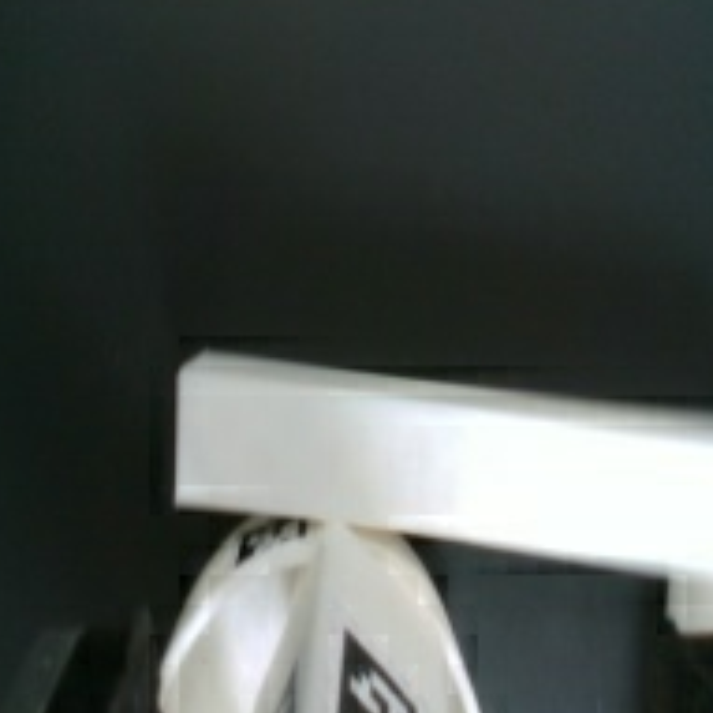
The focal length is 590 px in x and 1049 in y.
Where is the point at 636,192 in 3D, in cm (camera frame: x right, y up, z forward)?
(8.8, 2.9, 18.5)

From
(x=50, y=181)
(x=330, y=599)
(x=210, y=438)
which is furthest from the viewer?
(x=50, y=181)

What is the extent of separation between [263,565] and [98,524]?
6.1 cm

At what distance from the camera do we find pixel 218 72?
0.18m

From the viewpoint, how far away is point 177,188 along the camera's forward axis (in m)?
0.18

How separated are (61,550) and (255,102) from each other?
9.7 centimetres

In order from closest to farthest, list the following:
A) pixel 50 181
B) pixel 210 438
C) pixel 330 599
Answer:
pixel 330 599 < pixel 210 438 < pixel 50 181

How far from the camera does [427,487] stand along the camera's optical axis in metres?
0.16

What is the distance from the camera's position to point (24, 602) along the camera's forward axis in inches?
7.19

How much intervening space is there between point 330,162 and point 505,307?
0.06 metres

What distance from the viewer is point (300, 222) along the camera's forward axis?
18.1cm

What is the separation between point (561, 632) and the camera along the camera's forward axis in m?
0.19

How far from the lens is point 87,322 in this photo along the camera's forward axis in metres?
0.18

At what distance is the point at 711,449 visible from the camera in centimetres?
15.9

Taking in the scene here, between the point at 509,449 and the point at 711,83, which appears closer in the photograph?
the point at 509,449

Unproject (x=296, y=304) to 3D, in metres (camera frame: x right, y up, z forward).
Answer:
(-0.018, 0.009, 0.182)

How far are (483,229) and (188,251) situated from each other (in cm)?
9.1

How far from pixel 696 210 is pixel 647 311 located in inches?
0.92

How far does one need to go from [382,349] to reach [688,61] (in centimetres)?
10.8

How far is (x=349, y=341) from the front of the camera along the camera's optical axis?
18.3 centimetres

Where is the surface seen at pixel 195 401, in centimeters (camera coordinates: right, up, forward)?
(-4.1, -0.6, 15.1)

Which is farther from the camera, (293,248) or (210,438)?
(293,248)

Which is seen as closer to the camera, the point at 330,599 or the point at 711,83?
the point at 330,599
